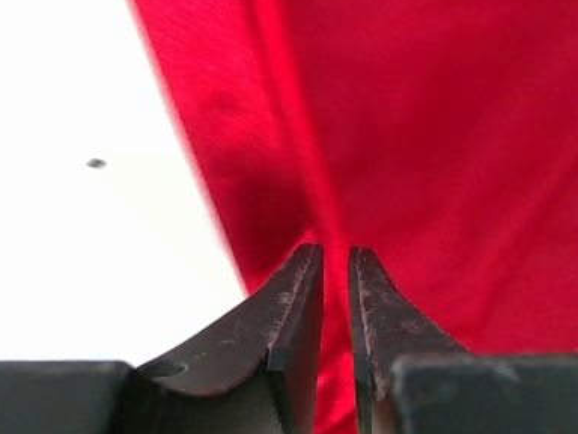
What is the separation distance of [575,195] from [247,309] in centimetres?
13.7

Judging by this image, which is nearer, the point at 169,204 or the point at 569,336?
the point at 169,204

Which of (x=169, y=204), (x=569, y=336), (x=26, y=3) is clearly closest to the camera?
(x=26, y=3)

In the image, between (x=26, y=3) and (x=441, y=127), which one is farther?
(x=441, y=127)

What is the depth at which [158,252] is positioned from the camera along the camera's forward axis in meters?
0.167

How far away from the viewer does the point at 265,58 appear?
0.481 ft

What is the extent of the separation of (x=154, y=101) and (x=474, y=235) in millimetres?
106

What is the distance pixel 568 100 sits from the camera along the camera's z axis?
173mm

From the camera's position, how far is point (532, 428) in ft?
0.100

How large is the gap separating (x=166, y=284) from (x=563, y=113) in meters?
0.130

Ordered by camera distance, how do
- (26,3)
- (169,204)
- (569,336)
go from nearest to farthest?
(26,3) → (169,204) → (569,336)

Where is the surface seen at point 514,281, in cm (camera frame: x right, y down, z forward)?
(7.8, 2.2, 19.9)

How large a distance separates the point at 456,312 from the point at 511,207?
0.135 ft

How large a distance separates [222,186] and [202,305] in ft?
0.127

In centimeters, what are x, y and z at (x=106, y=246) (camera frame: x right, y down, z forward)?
(-4.8, 0.8, 16.3)

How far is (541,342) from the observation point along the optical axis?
21.8 centimetres

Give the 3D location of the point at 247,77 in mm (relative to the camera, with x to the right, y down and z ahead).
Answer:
(-10, -35, 148)

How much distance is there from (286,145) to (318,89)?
17 mm

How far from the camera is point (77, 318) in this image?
0.170 m

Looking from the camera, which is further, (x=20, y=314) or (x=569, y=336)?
(x=569, y=336)

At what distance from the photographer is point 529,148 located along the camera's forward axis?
17.6 cm

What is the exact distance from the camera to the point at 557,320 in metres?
0.214

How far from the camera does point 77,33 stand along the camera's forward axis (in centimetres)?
13.8
